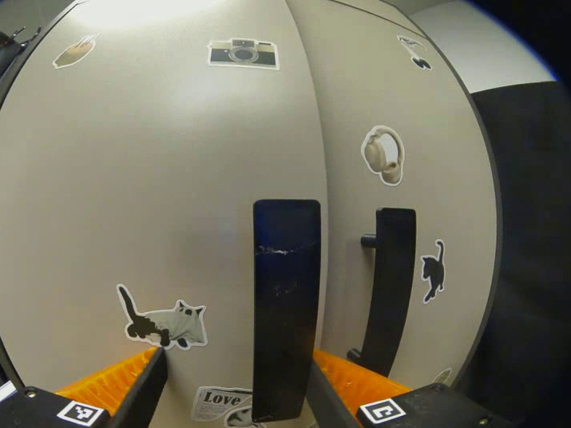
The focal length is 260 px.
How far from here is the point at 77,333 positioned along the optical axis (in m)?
0.111

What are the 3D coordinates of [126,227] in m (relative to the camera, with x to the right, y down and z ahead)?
(-0.095, 0.007, 0.132)

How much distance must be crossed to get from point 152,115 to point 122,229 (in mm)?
91

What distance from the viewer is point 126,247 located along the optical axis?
131 mm

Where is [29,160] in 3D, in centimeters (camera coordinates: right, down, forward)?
(-18.2, -5.5, 11.4)

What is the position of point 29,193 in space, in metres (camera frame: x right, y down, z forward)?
(-0.176, -0.024, 0.112)

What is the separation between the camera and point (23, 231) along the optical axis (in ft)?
0.352

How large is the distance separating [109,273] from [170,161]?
89 millimetres

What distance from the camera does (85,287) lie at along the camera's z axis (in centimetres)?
11.9

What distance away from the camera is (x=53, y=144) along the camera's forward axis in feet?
0.400

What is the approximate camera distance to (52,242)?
11.5 centimetres

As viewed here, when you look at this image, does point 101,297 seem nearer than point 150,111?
Yes

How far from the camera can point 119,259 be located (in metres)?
0.129

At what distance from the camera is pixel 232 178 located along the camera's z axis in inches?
6.06

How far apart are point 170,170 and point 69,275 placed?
10.5 cm

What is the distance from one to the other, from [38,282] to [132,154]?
0.405ft

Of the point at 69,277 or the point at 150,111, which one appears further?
the point at 150,111

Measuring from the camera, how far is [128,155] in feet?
0.452

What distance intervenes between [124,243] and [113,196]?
3.5 cm

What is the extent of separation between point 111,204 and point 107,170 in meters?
0.027
